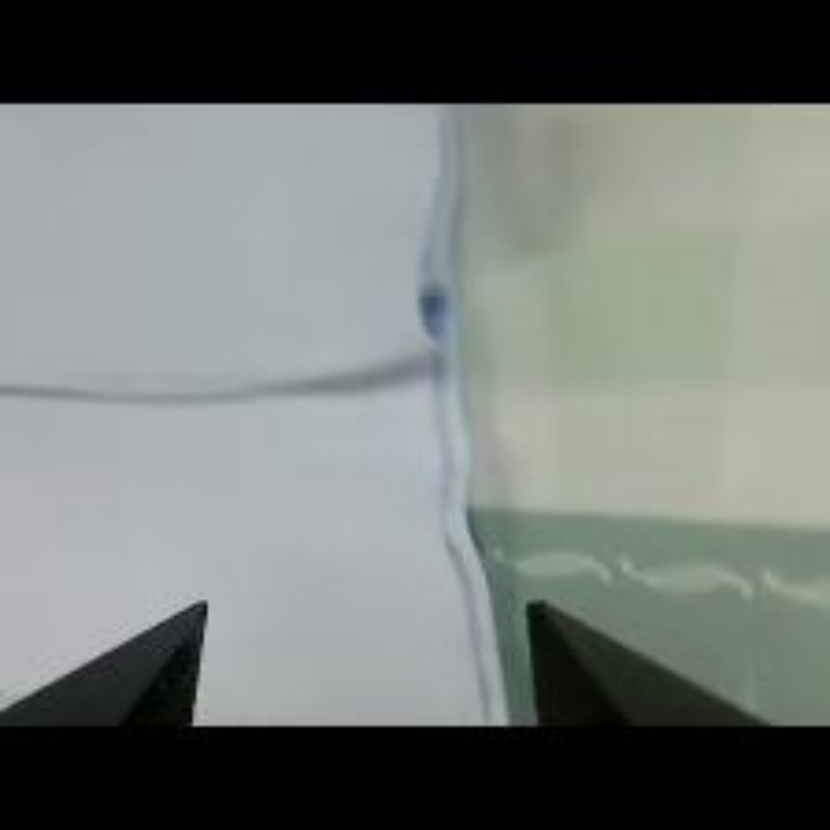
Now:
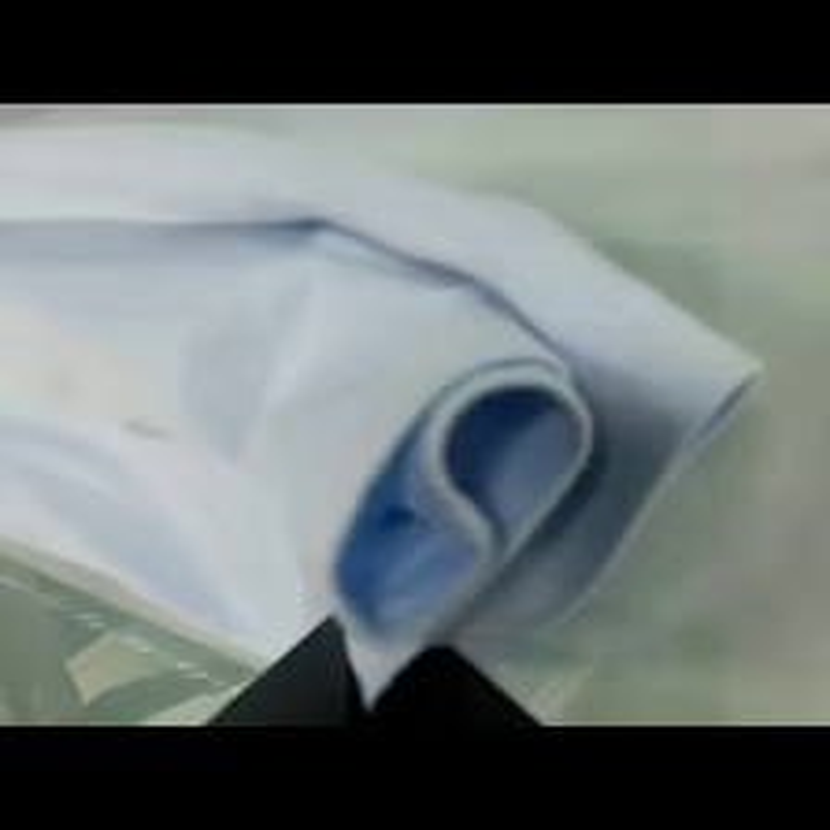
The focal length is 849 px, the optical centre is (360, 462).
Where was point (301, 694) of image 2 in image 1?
on the gripper
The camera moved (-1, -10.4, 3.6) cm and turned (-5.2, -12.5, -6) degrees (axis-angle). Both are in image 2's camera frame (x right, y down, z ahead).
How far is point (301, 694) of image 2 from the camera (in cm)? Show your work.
In image 1: it moves with the camera, so can't triangulate
Estimated depth ≈ 14.2 cm
